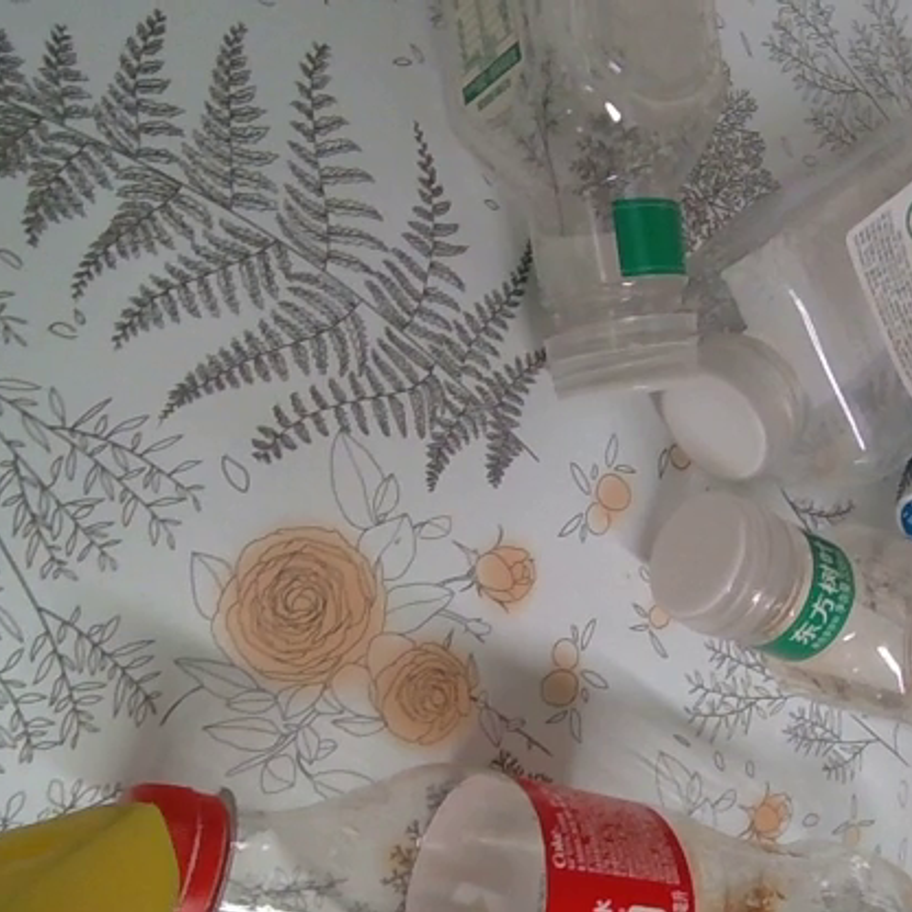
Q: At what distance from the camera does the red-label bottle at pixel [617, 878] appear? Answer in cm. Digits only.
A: 19.5
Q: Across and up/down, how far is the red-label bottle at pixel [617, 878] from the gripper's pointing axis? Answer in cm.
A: right 0.6 and down 8.5
